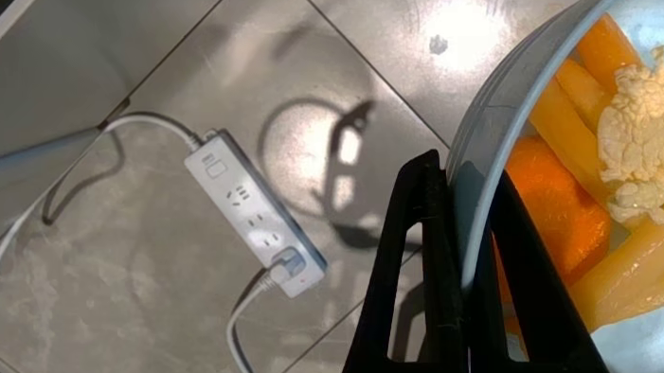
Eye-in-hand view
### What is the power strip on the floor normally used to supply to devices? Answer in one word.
Electricity

### what depth is the white power strip near [253, 211] at
(in millimeters)
735 mm

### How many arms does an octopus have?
An octopus has eight arms.

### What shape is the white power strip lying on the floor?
A long rectangle

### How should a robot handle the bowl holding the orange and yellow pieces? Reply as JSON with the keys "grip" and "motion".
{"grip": "hold the rim firmly but gently", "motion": "keep it level and move slowly so nothing spills"}

